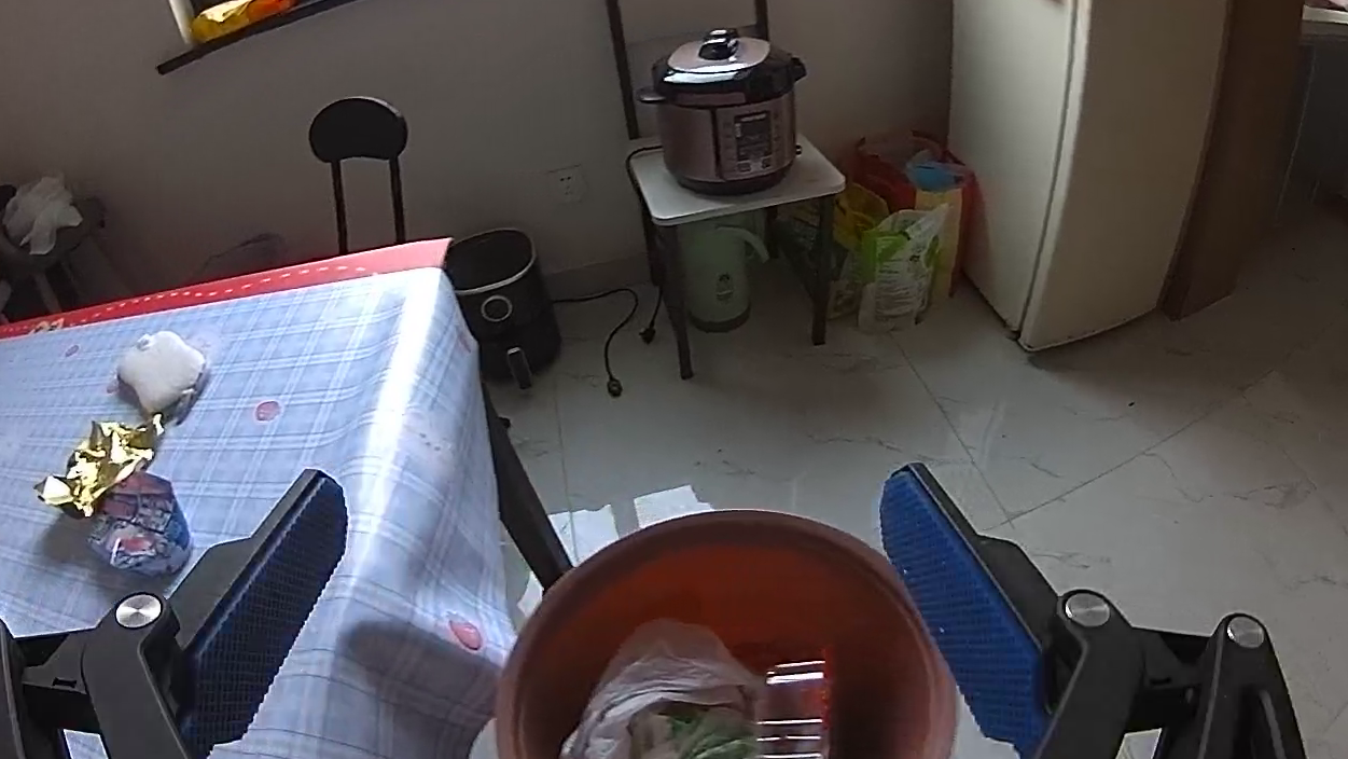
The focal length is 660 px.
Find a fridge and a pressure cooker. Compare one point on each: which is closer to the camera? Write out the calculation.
Fridge: pixel (1140, 51), depth ≈ 87.5 cm
Pressure cooker: pixel (727, 126), depth ≈ 114.5 cm
Comparison: 87.5 < 114.5
Closer to the camera: fridge
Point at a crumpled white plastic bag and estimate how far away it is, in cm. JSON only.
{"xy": [666, 751], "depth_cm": 34.7}
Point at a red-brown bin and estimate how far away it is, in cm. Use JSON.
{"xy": [526, 687], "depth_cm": 33.3}
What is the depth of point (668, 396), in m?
1.45
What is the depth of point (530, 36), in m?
1.39
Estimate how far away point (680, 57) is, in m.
1.20
